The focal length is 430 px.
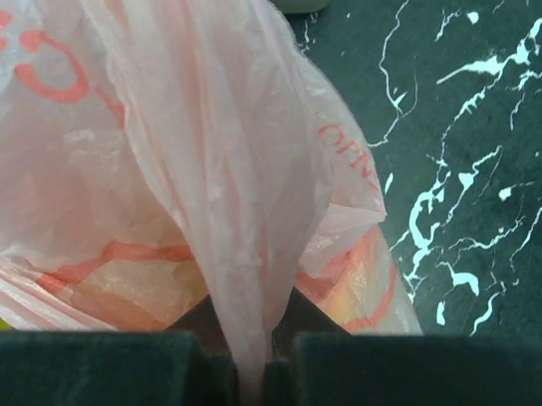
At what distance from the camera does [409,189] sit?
0.214 m

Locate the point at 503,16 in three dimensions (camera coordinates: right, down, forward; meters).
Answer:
(0.118, -0.095, 0.220)

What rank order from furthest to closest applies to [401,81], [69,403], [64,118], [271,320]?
[401,81], [64,118], [271,320], [69,403]

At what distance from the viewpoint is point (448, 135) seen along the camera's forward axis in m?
0.216

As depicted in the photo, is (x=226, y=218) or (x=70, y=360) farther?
(x=226, y=218)

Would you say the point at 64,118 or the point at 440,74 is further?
the point at 440,74

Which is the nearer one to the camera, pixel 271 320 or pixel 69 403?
pixel 69 403

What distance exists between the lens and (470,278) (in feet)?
0.704

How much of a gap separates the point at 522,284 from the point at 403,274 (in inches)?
2.40

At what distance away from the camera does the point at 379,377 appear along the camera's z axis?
0.107 feet

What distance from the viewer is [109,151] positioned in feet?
0.447

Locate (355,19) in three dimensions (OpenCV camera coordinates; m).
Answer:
(0.042, -0.092, 0.215)

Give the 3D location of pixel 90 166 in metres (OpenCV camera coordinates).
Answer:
(-0.058, -0.012, 0.137)

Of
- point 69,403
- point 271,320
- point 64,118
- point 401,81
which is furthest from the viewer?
point 401,81

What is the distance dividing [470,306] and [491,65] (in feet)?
0.400

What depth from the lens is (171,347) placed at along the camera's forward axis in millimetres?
34

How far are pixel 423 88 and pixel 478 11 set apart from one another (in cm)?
4.9

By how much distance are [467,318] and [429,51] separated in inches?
5.30

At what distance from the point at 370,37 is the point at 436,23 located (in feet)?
0.115

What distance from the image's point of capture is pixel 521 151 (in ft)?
0.715

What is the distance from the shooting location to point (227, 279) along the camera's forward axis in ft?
0.277

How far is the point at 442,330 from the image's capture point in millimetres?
213

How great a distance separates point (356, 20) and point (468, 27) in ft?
0.189
